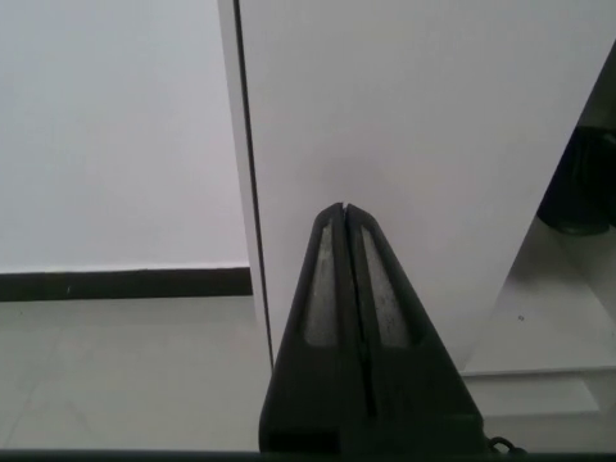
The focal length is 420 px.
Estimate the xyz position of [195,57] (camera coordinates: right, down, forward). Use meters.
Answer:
(-0.158, -0.243, 0.590)

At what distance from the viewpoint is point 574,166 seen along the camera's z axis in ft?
1.75

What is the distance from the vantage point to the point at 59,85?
611mm

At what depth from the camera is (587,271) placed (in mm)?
722

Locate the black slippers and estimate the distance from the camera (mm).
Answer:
(607, 186), 511 mm

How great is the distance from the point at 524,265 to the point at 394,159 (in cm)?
50.8

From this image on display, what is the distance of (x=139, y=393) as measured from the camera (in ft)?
2.39

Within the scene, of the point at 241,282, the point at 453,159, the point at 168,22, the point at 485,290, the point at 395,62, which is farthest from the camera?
the point at 241,282

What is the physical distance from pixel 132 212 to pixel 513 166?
0.63 meters

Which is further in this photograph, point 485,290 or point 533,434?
point 533,434

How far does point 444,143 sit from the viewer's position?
1.142 ft

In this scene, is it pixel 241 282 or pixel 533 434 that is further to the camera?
pixel 241 282

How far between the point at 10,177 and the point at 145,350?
1.238 ft

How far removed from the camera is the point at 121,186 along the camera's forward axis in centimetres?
71.7

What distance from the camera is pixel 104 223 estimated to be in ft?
2.51

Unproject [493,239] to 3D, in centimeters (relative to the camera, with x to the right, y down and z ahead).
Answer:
(18.6, 0.8, 42.1)

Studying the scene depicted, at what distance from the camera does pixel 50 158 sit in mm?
682

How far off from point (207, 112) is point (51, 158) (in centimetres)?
27.3
